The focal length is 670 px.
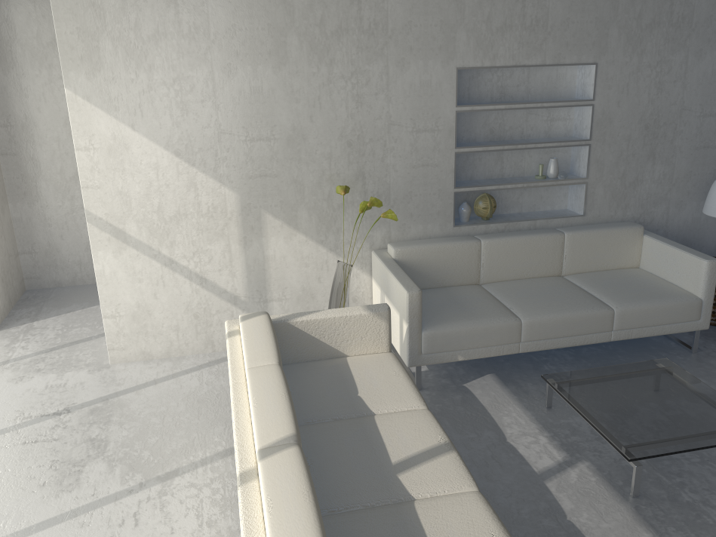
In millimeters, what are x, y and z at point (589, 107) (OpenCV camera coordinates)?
(1491, -1037, 4304)

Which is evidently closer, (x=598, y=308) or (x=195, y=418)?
(x=195, y=418)

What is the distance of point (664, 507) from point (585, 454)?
432 millimetres

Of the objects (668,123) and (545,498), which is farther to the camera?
(668,123)

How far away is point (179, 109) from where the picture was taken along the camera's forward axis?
148 inches

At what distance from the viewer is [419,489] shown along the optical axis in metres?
2.27

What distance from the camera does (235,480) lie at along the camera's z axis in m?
2.96

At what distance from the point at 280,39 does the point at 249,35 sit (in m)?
0.17

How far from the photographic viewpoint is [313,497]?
1.81 m

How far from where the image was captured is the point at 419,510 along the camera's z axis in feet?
7.09

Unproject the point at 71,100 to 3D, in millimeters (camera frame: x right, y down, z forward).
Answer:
(-1543, -903, 3626)

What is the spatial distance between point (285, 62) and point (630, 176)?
2407 millimetres

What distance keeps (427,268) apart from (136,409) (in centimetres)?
185

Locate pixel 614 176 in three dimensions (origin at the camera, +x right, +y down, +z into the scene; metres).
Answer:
(1.71, -0.61, 4.46)

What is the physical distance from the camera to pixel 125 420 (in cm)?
348

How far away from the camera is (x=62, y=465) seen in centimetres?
311

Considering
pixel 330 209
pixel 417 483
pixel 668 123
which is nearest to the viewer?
pixel 417 483

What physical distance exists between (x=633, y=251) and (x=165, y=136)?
3025 mm

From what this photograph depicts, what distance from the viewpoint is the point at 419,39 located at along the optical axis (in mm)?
3919

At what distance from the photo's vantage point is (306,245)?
4149mm

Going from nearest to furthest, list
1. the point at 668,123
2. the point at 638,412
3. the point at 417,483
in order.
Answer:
the point at 417,483, the point at 638,412, the point at 668,123

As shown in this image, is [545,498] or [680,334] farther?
[680,334]

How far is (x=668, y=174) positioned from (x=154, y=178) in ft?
11.0
